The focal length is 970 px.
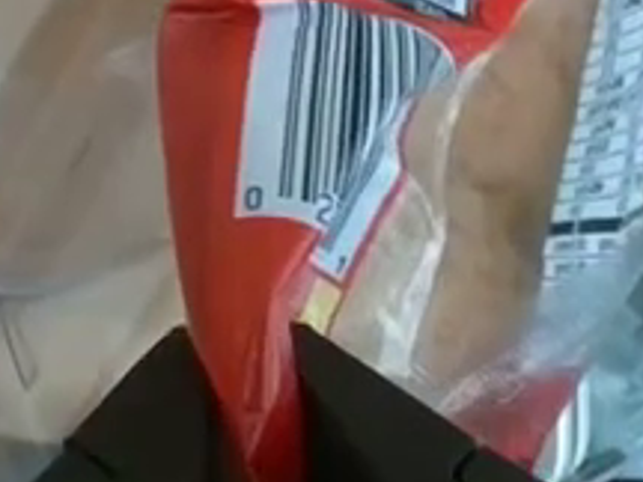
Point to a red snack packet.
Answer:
[445, 34]

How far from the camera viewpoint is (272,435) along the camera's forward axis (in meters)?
0.085

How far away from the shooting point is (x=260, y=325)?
86 millimetres

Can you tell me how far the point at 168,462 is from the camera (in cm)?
7.1

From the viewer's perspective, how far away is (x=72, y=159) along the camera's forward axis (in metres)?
0.174

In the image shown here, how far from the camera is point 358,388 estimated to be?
0.289ft

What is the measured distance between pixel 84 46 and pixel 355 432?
0.335ft

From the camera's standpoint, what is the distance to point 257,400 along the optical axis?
0.085 meters

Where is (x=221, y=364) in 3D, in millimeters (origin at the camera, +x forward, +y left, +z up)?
(85, 9, -11)

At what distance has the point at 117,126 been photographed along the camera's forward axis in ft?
0.574

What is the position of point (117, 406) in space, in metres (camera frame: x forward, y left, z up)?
(0.080, 0.017, -0.014)

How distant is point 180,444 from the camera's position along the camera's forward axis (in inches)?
2.92
